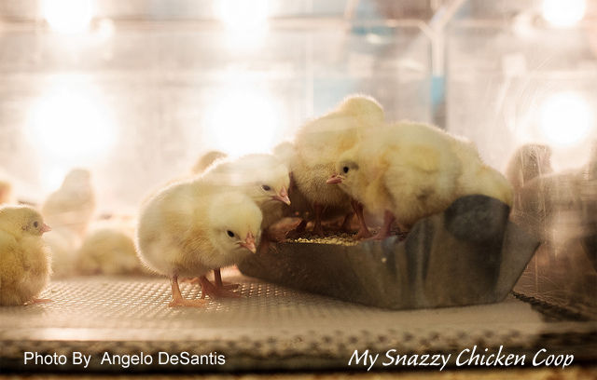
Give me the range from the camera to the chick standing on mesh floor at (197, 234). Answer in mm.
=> 526 mm.
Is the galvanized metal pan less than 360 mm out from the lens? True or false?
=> false
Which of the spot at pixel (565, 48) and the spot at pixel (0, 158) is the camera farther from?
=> The spot at pixel (0, 158) sits farther back.
